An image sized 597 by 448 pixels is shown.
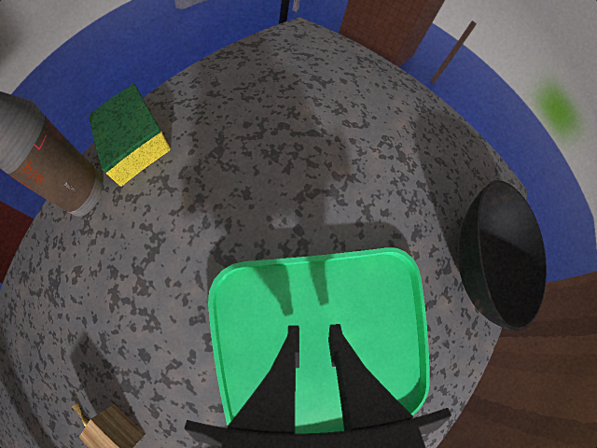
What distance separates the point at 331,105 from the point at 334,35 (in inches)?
8.00

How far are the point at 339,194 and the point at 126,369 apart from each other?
0.25 m

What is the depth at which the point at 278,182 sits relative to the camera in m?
0.20

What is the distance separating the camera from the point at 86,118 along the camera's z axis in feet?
3.24

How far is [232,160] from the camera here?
205 mm

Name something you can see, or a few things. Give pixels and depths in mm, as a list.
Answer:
- tray (313,302): 174 mm
- bottle (59,161): 110 mm
- bowl (503,257): 208 mm
- sponge (126,135): 160 mm

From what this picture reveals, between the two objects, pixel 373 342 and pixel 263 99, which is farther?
pixel 263 99

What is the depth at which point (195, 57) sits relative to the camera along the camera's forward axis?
4.048 feet

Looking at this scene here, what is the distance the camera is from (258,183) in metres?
0.20

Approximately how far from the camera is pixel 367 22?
1.09 m

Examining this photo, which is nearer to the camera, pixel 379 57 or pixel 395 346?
pixel 395 346

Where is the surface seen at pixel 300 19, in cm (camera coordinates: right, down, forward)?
(0.4, -38.5, 31.6)

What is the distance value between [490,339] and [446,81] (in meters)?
2.36

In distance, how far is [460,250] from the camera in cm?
17.7

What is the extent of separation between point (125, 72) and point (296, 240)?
2.00 m

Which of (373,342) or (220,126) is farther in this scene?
(220,126)

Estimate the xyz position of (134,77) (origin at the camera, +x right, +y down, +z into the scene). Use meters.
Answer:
(-1.167, -1.041, 1.127)

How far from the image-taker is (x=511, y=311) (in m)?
0.17
